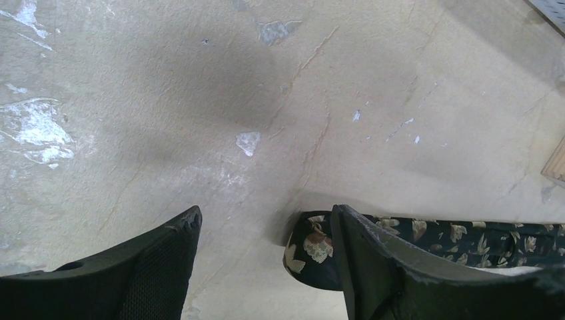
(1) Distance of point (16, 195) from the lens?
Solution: 15.1 centimeters
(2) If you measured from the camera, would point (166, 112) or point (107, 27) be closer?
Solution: point (107, 27)
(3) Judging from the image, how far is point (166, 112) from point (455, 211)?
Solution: 30.4 centimeters
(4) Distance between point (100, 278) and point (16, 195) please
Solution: 13.2 centimeters
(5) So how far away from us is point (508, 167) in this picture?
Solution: 31.9 centimeters
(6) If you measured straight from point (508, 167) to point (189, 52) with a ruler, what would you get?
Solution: 35.0 centimeters
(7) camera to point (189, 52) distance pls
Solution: 15.8 centimeters
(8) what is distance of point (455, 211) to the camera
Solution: 31.1 centimeters
